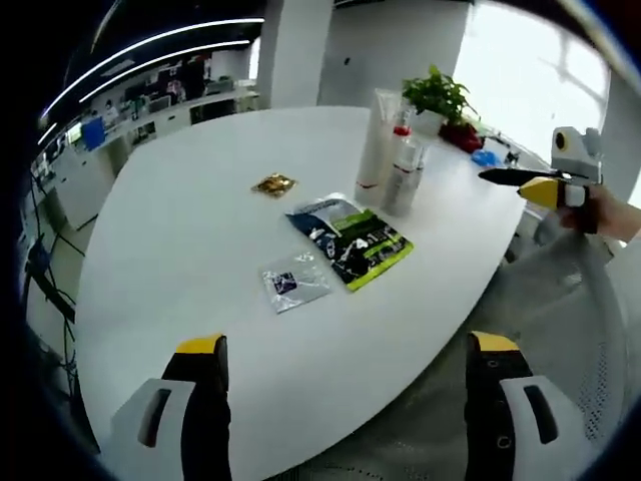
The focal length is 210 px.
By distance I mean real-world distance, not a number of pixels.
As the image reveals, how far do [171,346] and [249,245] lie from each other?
155 mm

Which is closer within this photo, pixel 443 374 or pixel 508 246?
pixel 443 374

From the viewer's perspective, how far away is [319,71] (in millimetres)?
2126

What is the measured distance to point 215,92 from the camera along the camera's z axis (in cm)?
214.6

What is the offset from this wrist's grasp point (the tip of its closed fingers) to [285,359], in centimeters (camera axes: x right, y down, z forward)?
(-4.5, 4.7, 3.8)

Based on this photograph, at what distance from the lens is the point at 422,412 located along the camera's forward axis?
0.447 ft

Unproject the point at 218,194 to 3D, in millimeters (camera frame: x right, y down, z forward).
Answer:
(-210, -90, 314)

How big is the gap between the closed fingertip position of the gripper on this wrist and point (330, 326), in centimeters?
7.2

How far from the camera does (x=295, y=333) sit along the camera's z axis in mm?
182

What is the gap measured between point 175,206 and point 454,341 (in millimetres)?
452

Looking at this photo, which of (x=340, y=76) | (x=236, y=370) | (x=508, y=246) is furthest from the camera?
(x=340, y=76)

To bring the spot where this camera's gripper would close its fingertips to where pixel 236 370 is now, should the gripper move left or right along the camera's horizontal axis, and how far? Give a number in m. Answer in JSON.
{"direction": "left", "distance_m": 0.088}

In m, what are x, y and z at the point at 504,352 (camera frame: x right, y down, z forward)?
(0.080, 0.051, 0.071)

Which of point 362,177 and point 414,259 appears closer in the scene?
point 414,259

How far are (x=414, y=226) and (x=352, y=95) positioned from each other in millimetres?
3155

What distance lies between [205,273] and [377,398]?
0.22 m

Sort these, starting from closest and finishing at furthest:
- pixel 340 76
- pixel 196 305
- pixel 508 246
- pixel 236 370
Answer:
pixel 236 370, pixel 196 305, pixel 508 246, pixel 340 76

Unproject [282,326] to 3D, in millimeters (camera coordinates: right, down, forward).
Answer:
(-54, 74, 184)

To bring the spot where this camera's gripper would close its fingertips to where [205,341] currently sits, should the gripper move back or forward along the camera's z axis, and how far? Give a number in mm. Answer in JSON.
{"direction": "back", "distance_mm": 41}

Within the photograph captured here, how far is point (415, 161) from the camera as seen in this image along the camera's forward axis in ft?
0.87

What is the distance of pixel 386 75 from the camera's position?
2.07 m

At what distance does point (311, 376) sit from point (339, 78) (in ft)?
11.68

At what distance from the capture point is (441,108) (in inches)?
28.01

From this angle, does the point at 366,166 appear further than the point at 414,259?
Yes

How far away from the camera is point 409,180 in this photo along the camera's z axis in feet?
0.93

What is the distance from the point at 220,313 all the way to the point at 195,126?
3.076 ft

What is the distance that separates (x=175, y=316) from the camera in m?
0.16
